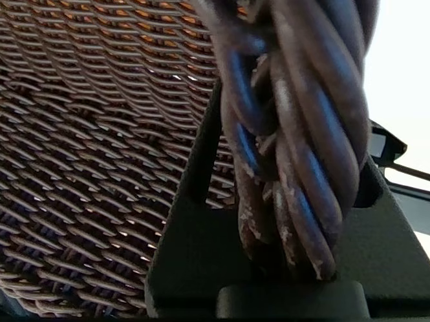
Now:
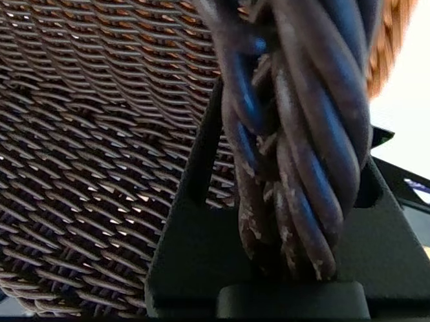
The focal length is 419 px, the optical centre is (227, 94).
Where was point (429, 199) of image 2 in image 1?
[397, 181]
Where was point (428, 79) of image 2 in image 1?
[371, 64]
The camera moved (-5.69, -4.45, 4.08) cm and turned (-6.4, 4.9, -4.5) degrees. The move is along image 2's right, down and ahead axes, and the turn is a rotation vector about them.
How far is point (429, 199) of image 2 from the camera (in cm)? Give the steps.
Match in image 1: (397, 181)
Lens distortion: small
Corrected for the turn = (397, 181) rotated by (6.4, -4.9, 4.5) degrees = (349, 142)
Shift in x = 349 − 429 = -80 px
Pixels from centre = 349 − 227 = 122 px
Depth = (focal length × move right − pixels from centre × move ahead) / shift = (419 × (-5.69) − 122 × 4.08) / (-80) = (-2384.11 − 497.76) / (-80) = -2881.87 / (-80) = 36.0 cm
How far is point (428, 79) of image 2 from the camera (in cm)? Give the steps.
Match in image 1: (371, 64)
Lens distortion: small
Corrected for the turn = (371, 64) rotated by (6.4, -4.9, 4.5) degrees = (337, 28)
Shift in x = 337 − 428 = -91 px
Pixels from centre = 337 − 227 = 110 px
Depth = (focal length × move right − pixels from centre × move ahead) / shift = (419 × (-5.69) − 110 × 4.08) / (-91) = (-2384.11 − 448.8) / (-91) = -2832.91 / (-91) = 31.1 cm
